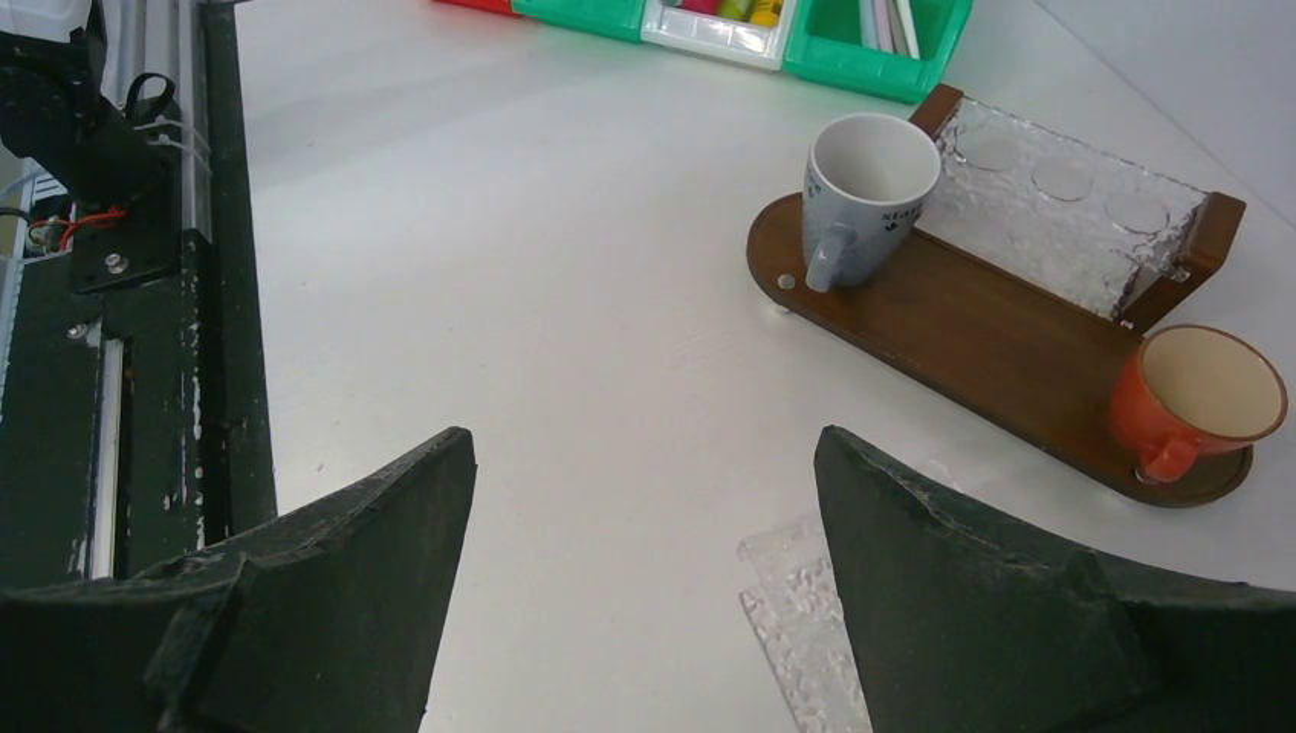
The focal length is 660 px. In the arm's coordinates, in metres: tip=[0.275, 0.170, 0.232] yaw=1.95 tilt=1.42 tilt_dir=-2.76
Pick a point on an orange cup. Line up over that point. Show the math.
Orange cup: at (1198, 396)
Where the gripper would land: (670, 614)
Offset right in the picture: about 0.263 m
Offset up in the picture: about 0.087 m
Picture right, in the arm's axes = (cos(yaw), sin(yaw)) = (cos(1.95), sin(1.95)) = (-0.370, 0.929)
Picture up, in the arm's axes = (-sin(yaw), cos(yaw)) = (-0.929, -0.370)
Move = offset right * picture right + offset up * picture up = 0.263 * (-0.370, 0.929) + 0.087 * (-0.929, -0.370) = (-0.178, 0.212) m
New position = tip + move = (0.275, 0.170) + (-0.178, 0.212) = (0.097, 0.382) m
Length of the move = sqrt((-0.178)^2 + 0.212^2) = 0.277 m
Already lined up (within 0.02 m)? 0.277 >= 0.02, so no
